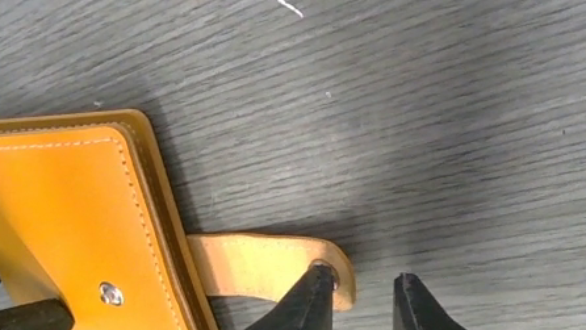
Work out how far left or right the small rivet near (112, 296) is from the claw. I need it in centimeters. Round it. Say it as you would aloud. -> left: eight centimetres
Is the card holder near (57, 178) sitting left or right of the fingertips? -> left
If the end effector travels 2 centimetres straight along where it's pointed, does it stop short of the small rivet near (112, 296)? Yes or no? -> no
Estimate the camera's range to the card holder near (57, 178). I need it in centimeters. Round it. Say it as you would aloud. -> sixteen centimetres
